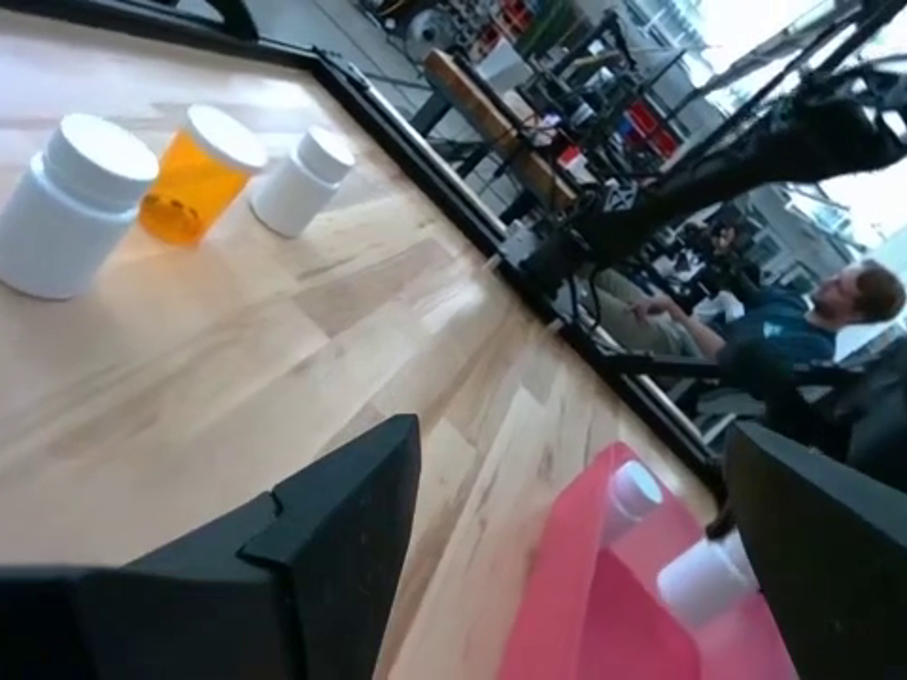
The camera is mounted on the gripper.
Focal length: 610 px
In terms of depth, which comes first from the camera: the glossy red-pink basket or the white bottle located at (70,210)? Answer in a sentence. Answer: Pretty sure it's the white bottle.
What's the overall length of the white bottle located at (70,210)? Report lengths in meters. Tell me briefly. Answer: 0.078 meters, roughly.
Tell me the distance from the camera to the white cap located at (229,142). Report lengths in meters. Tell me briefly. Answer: Looks like 0.320 meters.
